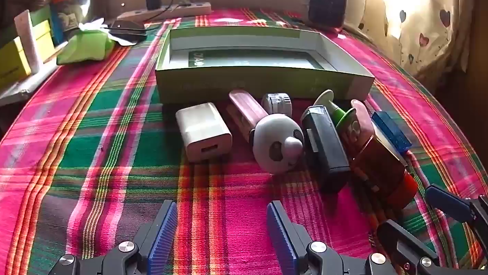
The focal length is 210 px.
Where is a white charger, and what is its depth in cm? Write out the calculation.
Pixel: (204, 130)
Endpoints: (182, 137), (226, 125)
Size in pixels = sqrt((226 - 182)^2 + (137 - 125)^2) = 46 px
Actual size: about 3.1 cm
Depth = focal length * actual size / size in pixels = 210 * 3.1 / 46 = 14.2 cm
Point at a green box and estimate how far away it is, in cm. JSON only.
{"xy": [311, 55], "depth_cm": 28.8}
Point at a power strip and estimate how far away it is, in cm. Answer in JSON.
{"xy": [177, 11], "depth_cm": 45.5}
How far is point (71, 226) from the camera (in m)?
0.111
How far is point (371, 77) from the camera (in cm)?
19.0
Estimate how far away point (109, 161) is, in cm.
15.2
